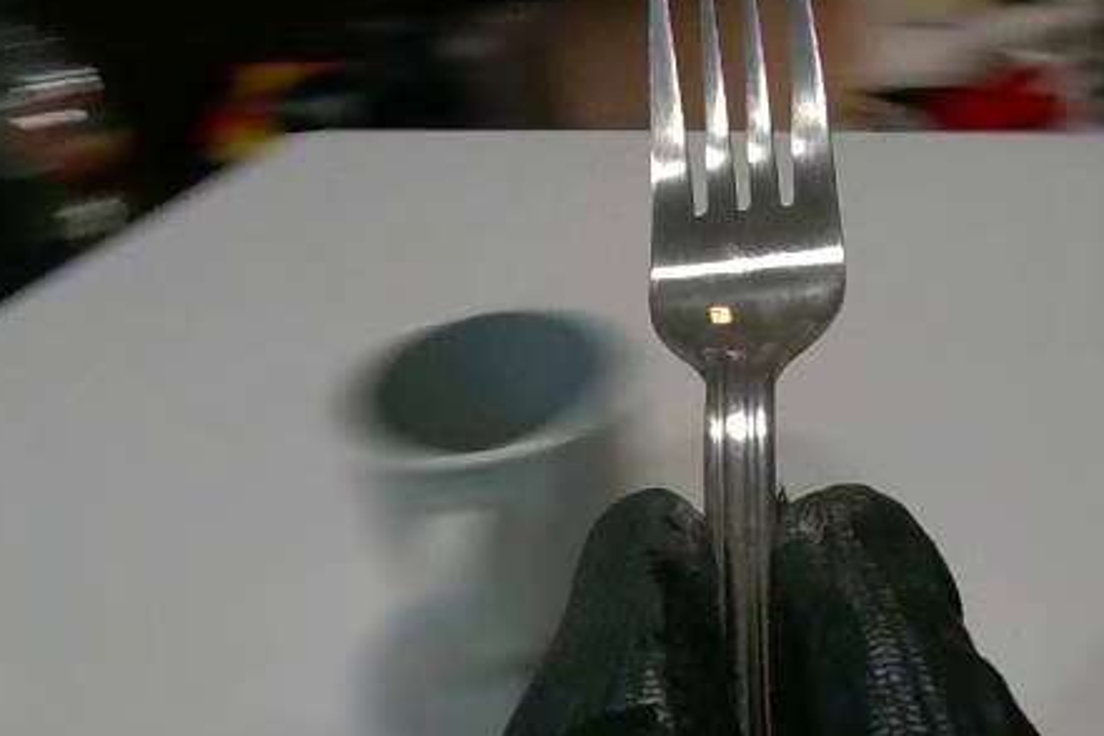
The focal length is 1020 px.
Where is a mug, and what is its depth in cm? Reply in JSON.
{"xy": [496, 461], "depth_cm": 24.0}
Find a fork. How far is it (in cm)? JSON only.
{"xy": [747, 251], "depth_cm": 11.8}
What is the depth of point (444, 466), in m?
0.238
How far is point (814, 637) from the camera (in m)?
0.073
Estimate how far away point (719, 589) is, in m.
0.088
